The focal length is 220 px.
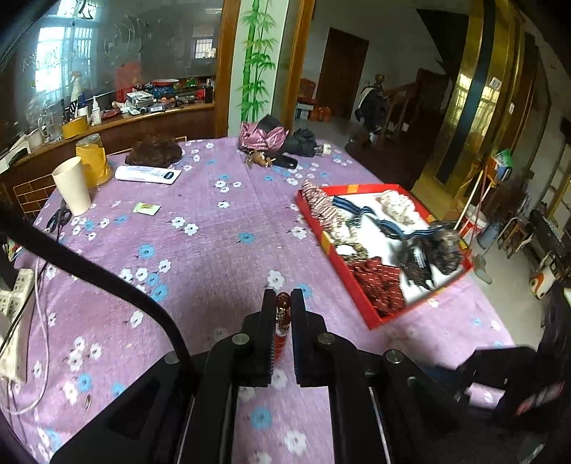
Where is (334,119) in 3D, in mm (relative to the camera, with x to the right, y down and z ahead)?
(1073, -2513, 4055)

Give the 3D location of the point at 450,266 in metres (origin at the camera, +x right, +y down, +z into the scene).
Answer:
(0.287, 0.047, 0.294)

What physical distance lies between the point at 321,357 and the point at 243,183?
400mm

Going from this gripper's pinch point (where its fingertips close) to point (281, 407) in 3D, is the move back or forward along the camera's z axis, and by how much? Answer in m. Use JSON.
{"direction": "forward", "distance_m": 0.035}

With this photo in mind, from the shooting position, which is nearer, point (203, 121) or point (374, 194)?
point (374, 194)

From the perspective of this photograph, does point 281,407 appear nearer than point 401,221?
Yes

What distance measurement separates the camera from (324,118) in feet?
12.357

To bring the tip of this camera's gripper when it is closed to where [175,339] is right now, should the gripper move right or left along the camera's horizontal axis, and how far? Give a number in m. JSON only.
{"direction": "left", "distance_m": 0.036}

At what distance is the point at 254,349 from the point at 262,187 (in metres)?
0.383

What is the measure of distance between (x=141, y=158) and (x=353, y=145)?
2996 mm

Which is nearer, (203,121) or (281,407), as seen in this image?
(281,407)

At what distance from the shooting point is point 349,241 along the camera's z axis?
33.6 cm

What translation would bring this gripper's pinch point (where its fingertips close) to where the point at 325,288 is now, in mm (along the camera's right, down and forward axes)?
(55, 29, 147)

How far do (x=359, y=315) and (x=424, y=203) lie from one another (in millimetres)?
1884

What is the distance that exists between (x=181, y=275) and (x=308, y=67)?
4.566 meters

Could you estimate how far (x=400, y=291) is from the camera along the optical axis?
24.7cm

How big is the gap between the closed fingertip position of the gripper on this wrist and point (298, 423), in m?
0.144

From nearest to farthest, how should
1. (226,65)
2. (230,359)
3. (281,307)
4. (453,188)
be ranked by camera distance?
(230,359) < (281,307) < (226,65) < (453,188)

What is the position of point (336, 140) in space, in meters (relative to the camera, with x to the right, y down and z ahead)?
(0.815, -1.520, 3.066)

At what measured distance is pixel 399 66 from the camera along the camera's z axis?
2.965 meters

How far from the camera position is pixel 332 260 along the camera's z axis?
0.303 meters

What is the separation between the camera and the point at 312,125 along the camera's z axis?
345.9cm

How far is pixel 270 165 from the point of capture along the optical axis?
49.9 centimetres

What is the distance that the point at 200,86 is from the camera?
0.624 metres

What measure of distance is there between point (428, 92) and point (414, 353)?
362.7cm

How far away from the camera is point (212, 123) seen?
0.681m

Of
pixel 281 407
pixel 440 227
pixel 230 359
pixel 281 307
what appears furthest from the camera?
pixel 440 227
